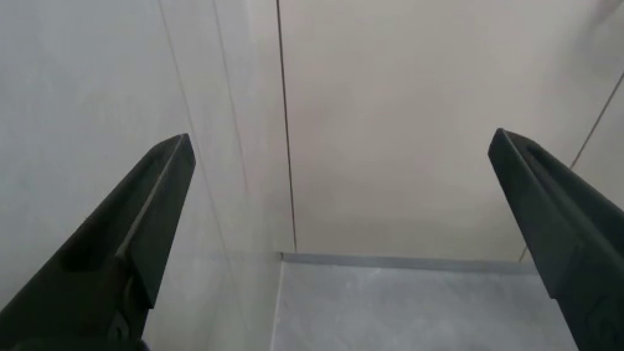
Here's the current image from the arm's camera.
> Compute the norm of the vector from the pale cabinet door at <439, 97> to the point at <346, 143>.
about 136 millimetres
> Compute the norm of the vector from the point at <403, 31> to the point at <589, 101>.
about 251 millimetres
> Compute the norm of the vector from the point at <584, 106> to the point at <510, 98>.
about 94 millimetres
> Compute the norm of the vector from the point at <530, 68> to the point at <352, 134>.
about 226 millimetres
> Given the point at <346, 143> and the point at <403, 31>, return the one closer to the camera.
the point at <403, 31>
> Could you estimate how far the pale cabinet door at <439, 97> is from the camera?
about 496 millimetres
> depth of the point at <589, 101>
about 485 millimetres
> Checking: how far is the point at <510, 98> from my camera right now?
about 491 millimetres
